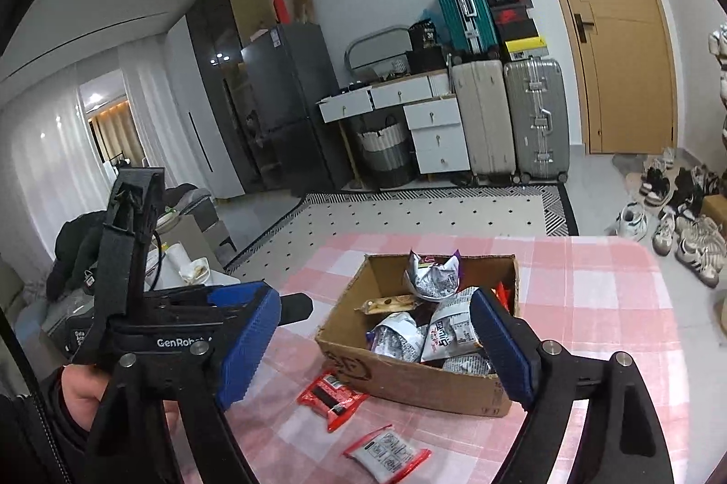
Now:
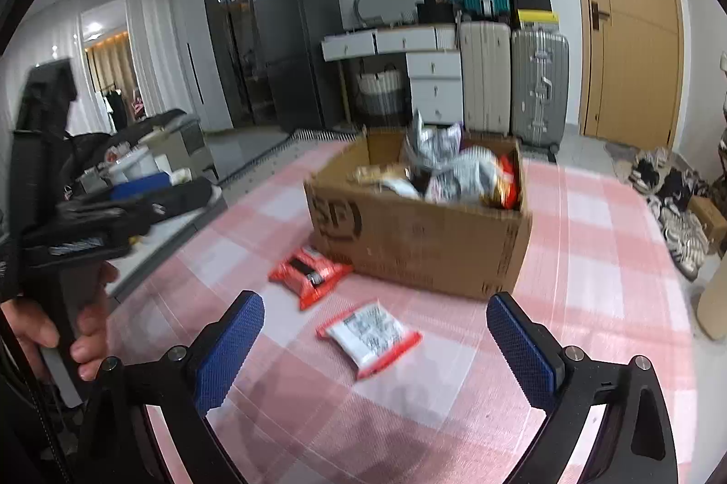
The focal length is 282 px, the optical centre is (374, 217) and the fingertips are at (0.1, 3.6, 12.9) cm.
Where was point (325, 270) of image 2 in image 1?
[345, 401]
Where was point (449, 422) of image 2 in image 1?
out of view
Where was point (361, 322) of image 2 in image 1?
[379, 447]
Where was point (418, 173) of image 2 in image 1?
[420, 304]
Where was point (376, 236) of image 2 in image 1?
[385, 381]
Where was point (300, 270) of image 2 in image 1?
[324, 402]
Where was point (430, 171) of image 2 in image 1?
[431, 304]
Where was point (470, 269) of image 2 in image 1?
[469, 400]
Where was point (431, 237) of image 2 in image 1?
[431, 382]
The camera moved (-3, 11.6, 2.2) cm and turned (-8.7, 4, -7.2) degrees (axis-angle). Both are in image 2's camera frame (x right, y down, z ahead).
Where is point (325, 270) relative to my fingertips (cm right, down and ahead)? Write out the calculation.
Same point in image 1: (345, 401)
Lens distortion: too large to triangulate
Depth by eye ≈ 30.4 cm
Right of the camera ≈ -5.5 cm
Down from the camera ≈ 5.9 cm
Offset = (right, down, depth) - fingertips = (-5.5, 5.9, 30.4) - (0.1, 3.6, 12.9) = (-5.6, 2.3, 17.5) cm
Would closing now pinch that exact spot? no
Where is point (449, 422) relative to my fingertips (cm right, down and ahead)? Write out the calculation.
Same point in image 1: out of view, so can't triangulate
Depth by eye ≈ 17.6 cm
Right of the camera ≈ 6.0 cm
Down from the camera ≈ 16.5 cm
Offset = (right, down, depth) - fingertips = (6.0, 16.5, 17.6) - (0.1, 3.6, 12.9) = (5.9, 12.9, 4.7) cm
Would closing now pinch that exact spot? no
